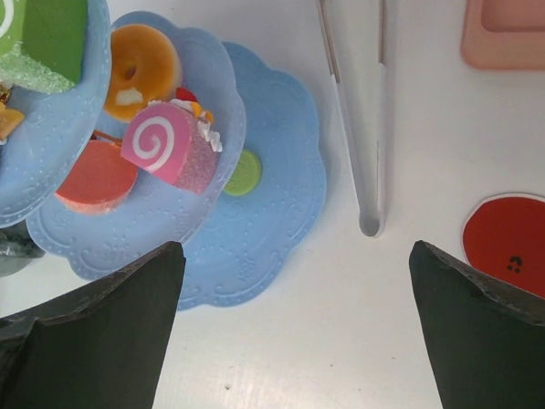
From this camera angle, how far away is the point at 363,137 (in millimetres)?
344

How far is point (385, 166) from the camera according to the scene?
33.2 cm

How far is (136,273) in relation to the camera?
0.110m

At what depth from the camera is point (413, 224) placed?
31.7 cm

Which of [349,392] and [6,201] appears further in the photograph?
[349,392]

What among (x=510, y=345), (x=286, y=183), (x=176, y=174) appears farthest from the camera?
(x=286, y=183)

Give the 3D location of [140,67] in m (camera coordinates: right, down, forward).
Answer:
(-0.090, -0.095, 0.277)

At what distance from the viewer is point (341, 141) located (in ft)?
1.152

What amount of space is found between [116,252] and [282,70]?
0.211 metres

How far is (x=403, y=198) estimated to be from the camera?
1.059ft

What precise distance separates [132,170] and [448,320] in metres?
0.236

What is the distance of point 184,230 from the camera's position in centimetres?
26.7

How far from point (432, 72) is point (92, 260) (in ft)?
1.016

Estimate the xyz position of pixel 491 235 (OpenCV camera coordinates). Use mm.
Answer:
(170, 24, 292)

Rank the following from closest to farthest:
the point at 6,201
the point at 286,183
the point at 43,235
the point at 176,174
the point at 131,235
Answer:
the point at 6,201 < the point at 176,174 < the point at 131,235 < the point at 43,235 < the point at 286,183

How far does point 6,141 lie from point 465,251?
1.009ft

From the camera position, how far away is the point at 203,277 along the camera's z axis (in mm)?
379

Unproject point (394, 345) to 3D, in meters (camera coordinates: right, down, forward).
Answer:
(0.099, 0.114, 0.310)

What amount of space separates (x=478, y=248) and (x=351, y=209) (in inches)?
4.21

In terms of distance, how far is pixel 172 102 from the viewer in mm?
265

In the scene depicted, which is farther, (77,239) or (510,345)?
(77,239)

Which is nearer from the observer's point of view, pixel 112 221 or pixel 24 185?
pixel 24 185

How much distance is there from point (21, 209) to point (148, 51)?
142mm
